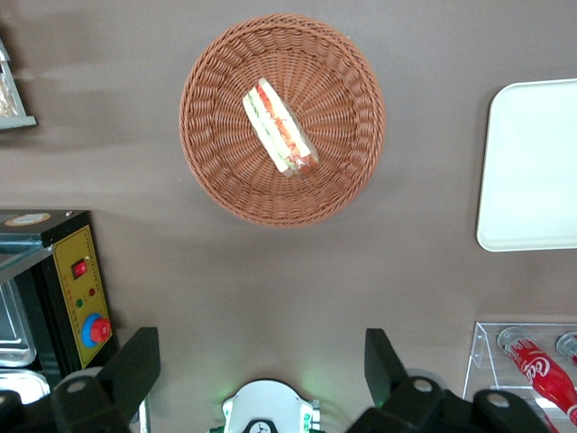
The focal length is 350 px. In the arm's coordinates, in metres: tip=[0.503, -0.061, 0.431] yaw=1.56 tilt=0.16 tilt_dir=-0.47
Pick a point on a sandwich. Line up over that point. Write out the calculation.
Sandwich: pixel (280, 127)
Spot straight below the gripper: (299, 175)
Gap right in the image ≈ -0.020 m
Gap up in the image ≈ 0.079 m
Image right, in the arm's axes = (cos(yaw), sin(yaw)) = (cos(1.56), sin(1.56)) = (0.011, 1.000)
Image up, in the arm's axes = (-sin(yaw), cos(yaw)) = (-1.000, 0.011)
Move = gap right × image right + gap up × image up = -0.020 × (0.011, 1.000) + 0.079 × (-1.000, 0.011) = (-0.079, -0.019) m
Goal = tip + move = (0.503, -0.061) + (-0.079, -0.019) = (0.424, -0.080) m
Distance to move = √((-0.079)² + (-0.019)²) = 0.081 m
Already lined up (within 0.02 m)? 0.081 ≥ 0.02, so no
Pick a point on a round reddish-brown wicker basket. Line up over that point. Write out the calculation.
Round reddish-brown wicker basket: pixel (217, 171)
Spot straight below the gripper: (299, 175)
Gap right in the image ≈ -0.128 m
Gap up in the image ≈ 0.010 m
Image right, in the arm's axes = (cos(yaw), sin(yaw)) = (cos(1.56), sin(1.56)) = (0.011, 1.000)
Image up, in the arm's axes = (-sin(yaw), cos(yaw)) = (-1.000, 0.011)
Move = gap right × image right + gap up × image up = -0.128 × (0.011, 1.000) + 0.010 × (-1.000, 0.011) = (-0.011, -0.128) m
Goal = tip + move = (0.503, -0.061) + (-0.011, -0.128) = (0.492, -0.189) m
Distance to move = √((-0.011)² + (-0.128)²) = 0.128 m
Already lined up (within 0.02 m)? 0.128 ≥ 0.02, so no
